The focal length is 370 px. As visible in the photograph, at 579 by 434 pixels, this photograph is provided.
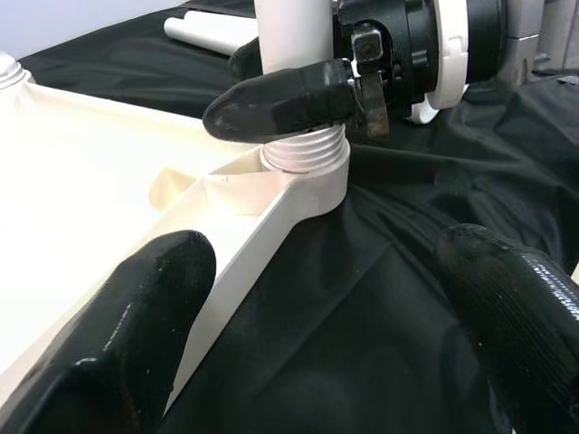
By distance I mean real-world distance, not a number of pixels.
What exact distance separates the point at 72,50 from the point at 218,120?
0.412 metres

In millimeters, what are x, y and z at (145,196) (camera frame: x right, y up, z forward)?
(-95, 13, 235)

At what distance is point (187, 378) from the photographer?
0.169 m

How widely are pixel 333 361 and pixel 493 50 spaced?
0.510 ft

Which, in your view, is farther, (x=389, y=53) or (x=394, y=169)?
(x=394, y=169)

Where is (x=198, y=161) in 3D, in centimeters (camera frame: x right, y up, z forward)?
(-6.2, 3.7, 24.3)

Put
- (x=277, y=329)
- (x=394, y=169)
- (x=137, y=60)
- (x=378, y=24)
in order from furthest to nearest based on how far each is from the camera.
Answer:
(x=137, y=60) > (x=394, y=169) > (x=277, y=329) > (x=378, y=24)

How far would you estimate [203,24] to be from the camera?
0.433m

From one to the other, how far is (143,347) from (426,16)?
0.152m

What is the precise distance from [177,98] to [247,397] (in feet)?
0.862

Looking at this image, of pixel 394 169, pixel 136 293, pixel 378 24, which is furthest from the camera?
pixel 394 169

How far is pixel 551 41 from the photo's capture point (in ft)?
0.484

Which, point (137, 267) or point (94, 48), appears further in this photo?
point (94, 48)

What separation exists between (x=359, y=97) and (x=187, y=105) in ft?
0.691

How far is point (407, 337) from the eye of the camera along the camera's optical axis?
0.181 m

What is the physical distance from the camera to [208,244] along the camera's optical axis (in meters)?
0.098

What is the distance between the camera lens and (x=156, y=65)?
401 mm

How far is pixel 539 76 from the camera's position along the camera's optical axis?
0.157m

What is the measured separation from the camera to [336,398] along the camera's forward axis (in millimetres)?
165

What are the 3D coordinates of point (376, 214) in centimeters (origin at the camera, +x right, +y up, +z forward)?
(5.5, 0.2, 23.7)

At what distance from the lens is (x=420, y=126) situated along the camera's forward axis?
300 millimetres

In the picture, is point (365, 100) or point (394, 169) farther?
point (394, 169)

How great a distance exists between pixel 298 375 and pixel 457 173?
0.172 meters
